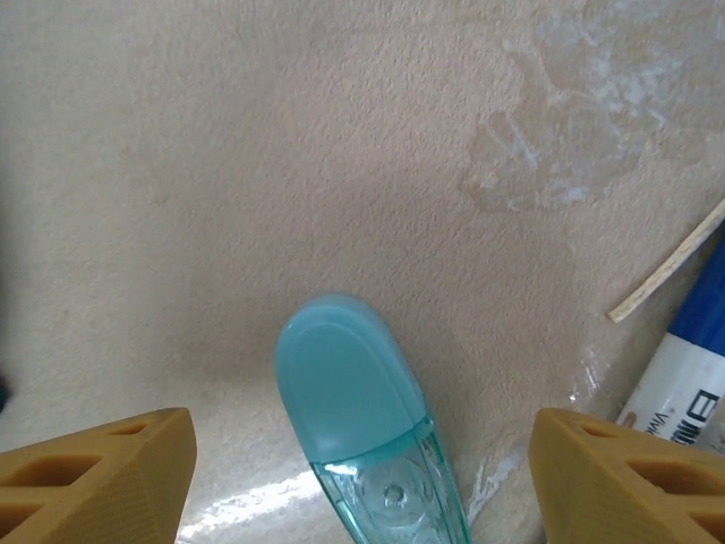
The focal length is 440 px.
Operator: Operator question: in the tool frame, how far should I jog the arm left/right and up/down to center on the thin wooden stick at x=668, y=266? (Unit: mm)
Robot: Right by 67 millimetres and up by 31 millimetres.
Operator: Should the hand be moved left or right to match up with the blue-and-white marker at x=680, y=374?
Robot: Right.
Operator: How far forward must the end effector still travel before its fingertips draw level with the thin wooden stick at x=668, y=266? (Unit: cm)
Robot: 2.0 centimetres.
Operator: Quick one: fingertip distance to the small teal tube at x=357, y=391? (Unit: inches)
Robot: 0.5 inches.
